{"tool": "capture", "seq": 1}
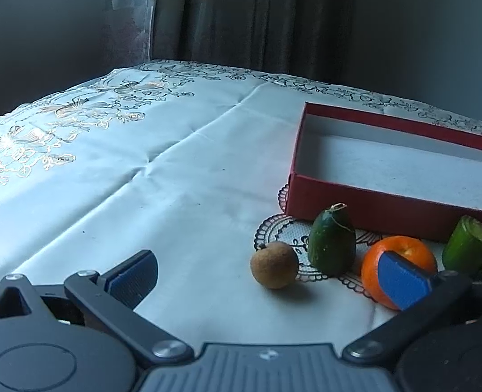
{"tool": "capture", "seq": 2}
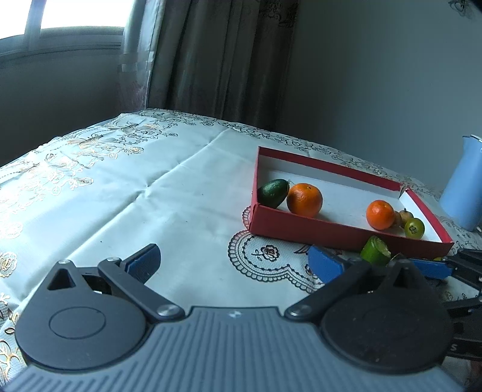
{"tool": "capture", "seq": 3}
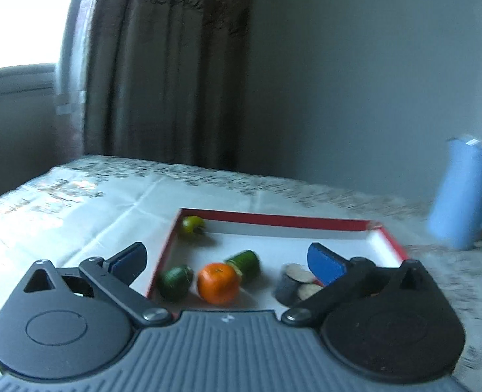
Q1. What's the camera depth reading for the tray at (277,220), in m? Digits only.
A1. 0.353

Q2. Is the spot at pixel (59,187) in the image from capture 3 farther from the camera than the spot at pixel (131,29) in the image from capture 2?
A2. no

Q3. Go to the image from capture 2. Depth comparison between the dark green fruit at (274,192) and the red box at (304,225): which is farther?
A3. dark green fruit

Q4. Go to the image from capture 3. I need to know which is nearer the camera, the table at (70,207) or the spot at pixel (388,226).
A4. table at (70,207)

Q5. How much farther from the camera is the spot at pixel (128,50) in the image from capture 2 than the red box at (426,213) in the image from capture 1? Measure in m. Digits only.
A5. 0.388

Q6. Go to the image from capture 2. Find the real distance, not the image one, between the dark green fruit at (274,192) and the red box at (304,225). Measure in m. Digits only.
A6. 0.052

